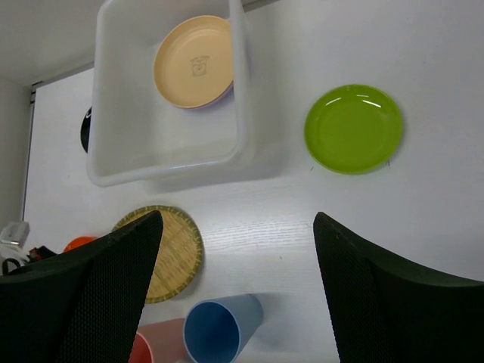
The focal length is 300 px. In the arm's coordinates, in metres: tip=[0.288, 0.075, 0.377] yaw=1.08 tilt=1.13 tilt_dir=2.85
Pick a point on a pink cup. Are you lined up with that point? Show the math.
Pink cup: pixel (159, 343)
Where the gripper would land, going straight down: (333, 236)
Error right in the image ≈ -0.246 m
Error up in the image ≈ -0.160 m
Image right, in the arm's axes = (cos(yaw), sin(yaw)) = (cos(1.08), sin(1.08)) = (0.471, 0.882)
Image up, in the arm's axes = (-sin(yaw), cos(yaw)) = (-0.882, 0.471)
Move = error right · image right + error up · image up = -0.246 · (0.471, 0.882) + (-0.160) · (-0.882, 0.471) = (0.025, -0.292) m
New position = tip + move = (0.288, 0.075) + (0.025, -0.292) = (0.313, -0.217) m
Distance to move = √(0.025² + (-0.292)²) = 0.293 m
Lined up (within 0.02 m)? 0.293 ≥ 0.02, so no
